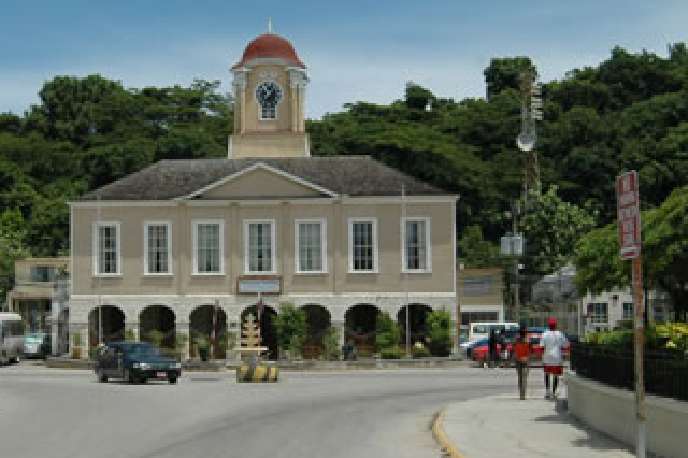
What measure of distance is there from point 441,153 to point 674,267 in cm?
5466

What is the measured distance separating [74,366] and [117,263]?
5.69 m

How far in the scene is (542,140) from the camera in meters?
79.4

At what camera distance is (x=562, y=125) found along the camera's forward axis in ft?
262

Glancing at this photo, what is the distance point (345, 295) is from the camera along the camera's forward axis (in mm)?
49746

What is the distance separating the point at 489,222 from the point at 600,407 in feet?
190

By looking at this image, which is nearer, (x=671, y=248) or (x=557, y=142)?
(x=671, y=248)

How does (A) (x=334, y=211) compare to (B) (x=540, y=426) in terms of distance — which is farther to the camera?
(A) (x=334, y=211)

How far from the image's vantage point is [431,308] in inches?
1958

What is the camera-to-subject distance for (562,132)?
7971cm

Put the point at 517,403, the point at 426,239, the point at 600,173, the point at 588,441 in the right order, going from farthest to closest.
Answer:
the point at 600,173, the point at 426,239, the point at 517,403, the point at 588,441

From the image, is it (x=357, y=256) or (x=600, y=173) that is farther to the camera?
(x=600, y=173)

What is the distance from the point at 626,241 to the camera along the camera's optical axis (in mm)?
9779

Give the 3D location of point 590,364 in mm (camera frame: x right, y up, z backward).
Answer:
(4433, -2464, -20316)

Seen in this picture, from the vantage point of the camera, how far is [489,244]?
72640 millimetres

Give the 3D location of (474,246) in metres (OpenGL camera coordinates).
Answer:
(8.23, -1.12, -70.94)

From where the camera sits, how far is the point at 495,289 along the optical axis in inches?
2156

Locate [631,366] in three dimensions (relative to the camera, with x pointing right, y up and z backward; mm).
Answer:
(4358, -2110, -17189)

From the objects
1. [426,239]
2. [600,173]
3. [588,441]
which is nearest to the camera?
[588,441]

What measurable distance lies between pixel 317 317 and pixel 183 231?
291 inches

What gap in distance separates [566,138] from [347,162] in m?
30.7

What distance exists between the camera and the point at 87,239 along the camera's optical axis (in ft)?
167

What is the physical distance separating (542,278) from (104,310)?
27.6 metres
